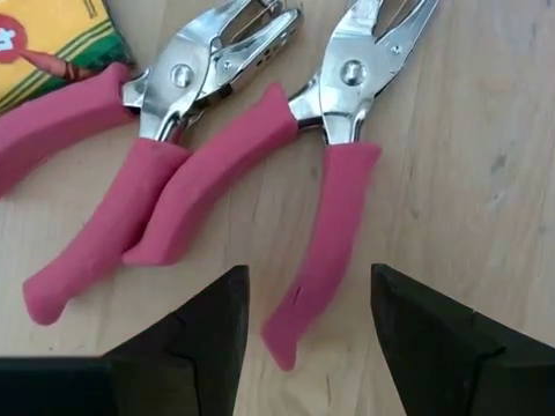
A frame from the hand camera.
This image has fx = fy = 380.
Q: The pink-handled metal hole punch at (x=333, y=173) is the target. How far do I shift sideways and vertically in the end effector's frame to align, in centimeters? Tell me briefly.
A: Go 0.8 cm right and 2.8 cm up.
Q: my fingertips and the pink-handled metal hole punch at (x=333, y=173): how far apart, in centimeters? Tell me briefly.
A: approx 3.1 cm
